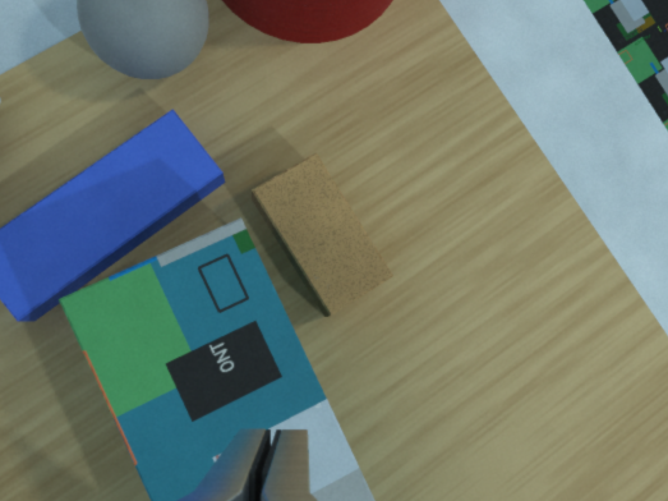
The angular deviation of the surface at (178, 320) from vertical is 90 deg.
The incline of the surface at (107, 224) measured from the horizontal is 0 deg.
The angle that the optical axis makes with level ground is 81 deg.
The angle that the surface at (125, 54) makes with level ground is 64 deg.
